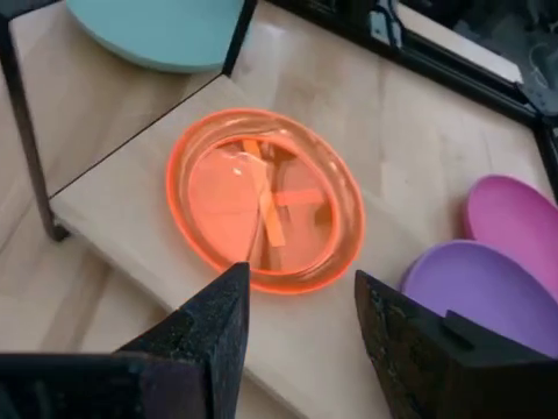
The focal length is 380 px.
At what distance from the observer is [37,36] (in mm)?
337

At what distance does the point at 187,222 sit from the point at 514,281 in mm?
275

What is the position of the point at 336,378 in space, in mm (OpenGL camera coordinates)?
(38, -112, -252)

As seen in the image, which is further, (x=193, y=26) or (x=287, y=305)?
(x=193, y=26)

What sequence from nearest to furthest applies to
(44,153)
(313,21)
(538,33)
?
(44,153) < (313,21) < (538,33)

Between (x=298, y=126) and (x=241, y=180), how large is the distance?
0.07 meters

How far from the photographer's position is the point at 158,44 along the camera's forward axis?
37.8 centimetres

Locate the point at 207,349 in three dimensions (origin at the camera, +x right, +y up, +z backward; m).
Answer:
(-0.012, -0.023, -0.061)

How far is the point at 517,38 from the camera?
319.7 centimetres

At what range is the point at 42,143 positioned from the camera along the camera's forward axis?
0.950ft

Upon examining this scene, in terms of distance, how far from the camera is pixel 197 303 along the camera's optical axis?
7.9 cm

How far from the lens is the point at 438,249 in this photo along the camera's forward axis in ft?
0.98

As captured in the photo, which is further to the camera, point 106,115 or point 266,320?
point 106,115

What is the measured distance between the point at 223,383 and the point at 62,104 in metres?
0.32

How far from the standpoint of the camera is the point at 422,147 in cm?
49.1

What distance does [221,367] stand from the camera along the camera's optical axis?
69mm

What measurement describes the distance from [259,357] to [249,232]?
0.280ft
